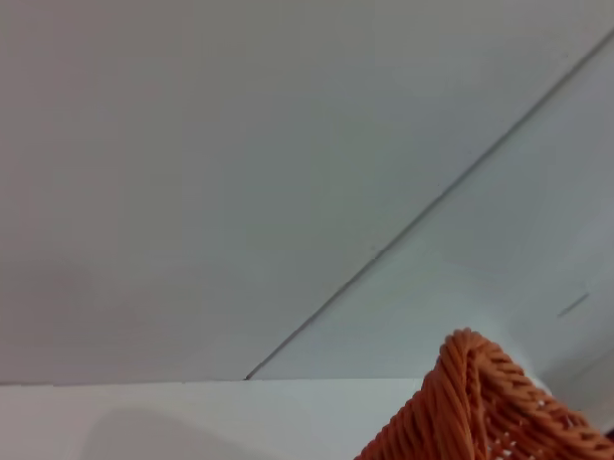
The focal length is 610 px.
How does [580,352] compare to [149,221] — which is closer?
[149,221]

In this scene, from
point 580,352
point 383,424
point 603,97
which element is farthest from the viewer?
point 580,352

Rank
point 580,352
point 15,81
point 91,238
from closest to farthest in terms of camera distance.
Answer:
1. point 15,81
2. point 91,238
3. point 580,352

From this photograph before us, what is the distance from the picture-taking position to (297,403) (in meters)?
0.46

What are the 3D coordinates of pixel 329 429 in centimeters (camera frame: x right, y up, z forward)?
(1.7, -15.2, 46.7)

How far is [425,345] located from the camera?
567 mm

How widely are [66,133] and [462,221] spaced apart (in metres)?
0.27

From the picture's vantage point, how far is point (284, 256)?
0.34m

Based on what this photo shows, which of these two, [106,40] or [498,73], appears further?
[498,73]

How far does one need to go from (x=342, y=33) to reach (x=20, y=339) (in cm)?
20.2

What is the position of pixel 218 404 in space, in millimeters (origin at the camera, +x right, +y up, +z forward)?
(-59, -116, 406)

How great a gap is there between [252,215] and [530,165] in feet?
0.63

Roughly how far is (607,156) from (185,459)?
343mm

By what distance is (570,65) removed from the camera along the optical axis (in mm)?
321

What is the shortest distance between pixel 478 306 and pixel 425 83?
322 millimetres

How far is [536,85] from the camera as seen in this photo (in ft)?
1.05

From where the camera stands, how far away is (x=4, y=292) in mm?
260

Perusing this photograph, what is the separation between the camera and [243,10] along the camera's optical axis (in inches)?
8.12

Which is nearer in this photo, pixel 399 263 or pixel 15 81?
pixel 15 81

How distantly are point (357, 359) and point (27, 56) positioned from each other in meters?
0.39

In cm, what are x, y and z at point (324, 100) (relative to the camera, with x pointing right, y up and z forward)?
(0.7, 5.4, 25.8)

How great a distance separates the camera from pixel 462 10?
0.25 metres

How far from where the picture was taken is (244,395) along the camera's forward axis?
430mm
